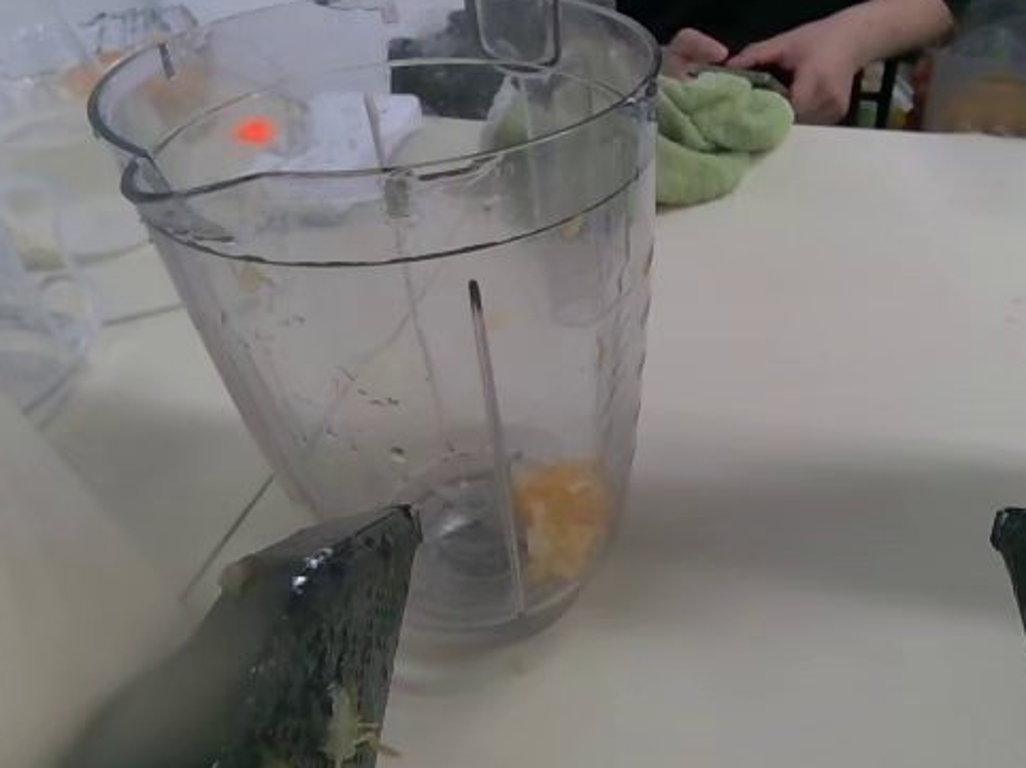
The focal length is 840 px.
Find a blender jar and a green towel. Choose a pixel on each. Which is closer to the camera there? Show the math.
Blender jar: at (390, 188), depth: about 15.5 cm
Green towel: at (718, 120), depth: about 53.7 cm
Depths: 15.5 < 53.7
Closer: blender jar
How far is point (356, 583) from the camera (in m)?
0.081
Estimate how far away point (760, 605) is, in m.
0.297
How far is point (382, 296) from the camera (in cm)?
17.3
